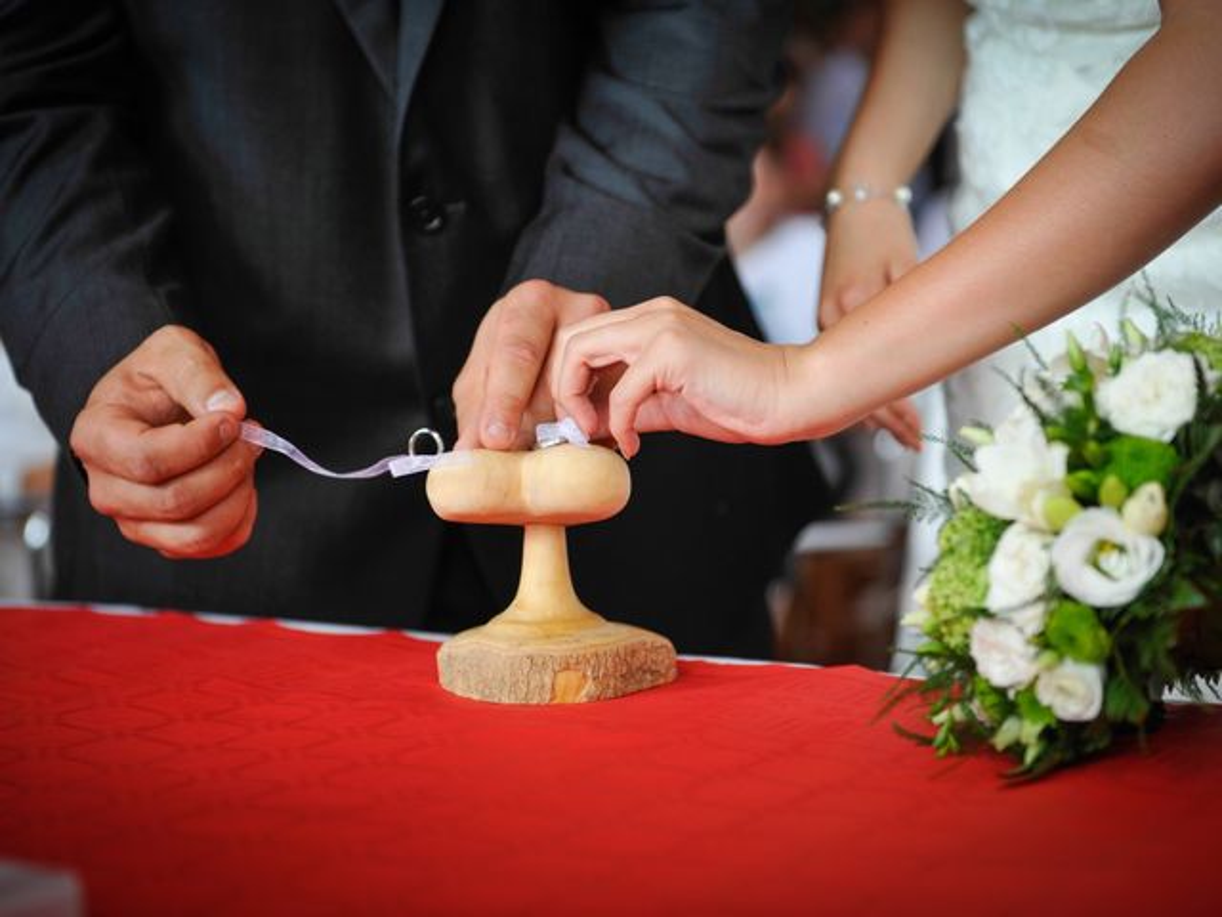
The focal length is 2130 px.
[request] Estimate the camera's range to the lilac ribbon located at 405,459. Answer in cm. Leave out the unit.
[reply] 110.9
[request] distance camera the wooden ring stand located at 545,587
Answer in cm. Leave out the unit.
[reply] 110.6
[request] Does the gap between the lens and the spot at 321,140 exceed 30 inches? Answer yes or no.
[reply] yes
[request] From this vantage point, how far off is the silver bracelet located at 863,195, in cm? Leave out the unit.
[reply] 141.0
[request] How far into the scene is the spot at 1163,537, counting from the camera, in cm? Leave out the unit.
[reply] 89.2
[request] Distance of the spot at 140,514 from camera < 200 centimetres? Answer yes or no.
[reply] yes
